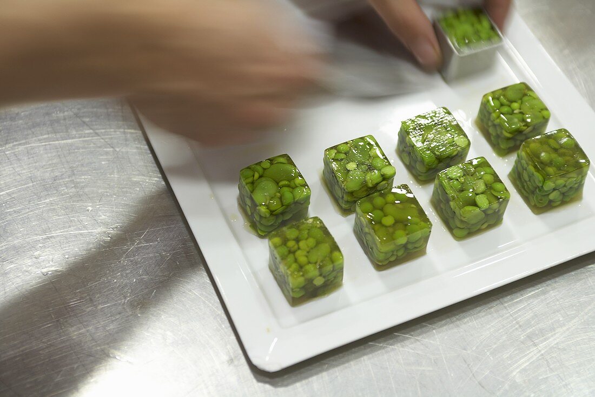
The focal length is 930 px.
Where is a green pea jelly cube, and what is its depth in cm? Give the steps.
Position in the image: (305, 260)
Edges: (297, 223), (313, 297)
Apparent size = √((313 − 297)² + (297 − 223)²) = 76 px
Physical size ≈ 4.9 cm
Depth = focal length × physical size ÷ apparent size = 930 × 4.9 ÷ 76 = 60.0 cm
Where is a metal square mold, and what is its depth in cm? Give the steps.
Position in the image: (464, 55)
Edges: (440, 49), (494, 58)
Apparent size = √((494 − 440)² + (58 − 49)²) = 55 px
Physical size ≈ 4.1 cm
Depth = focal length × physical size ÷ apparent size = 930 × 4.1 ÷ 55 = 69.3 cm
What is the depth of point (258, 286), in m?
0.61
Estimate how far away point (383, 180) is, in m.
0.63
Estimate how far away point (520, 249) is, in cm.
61.8
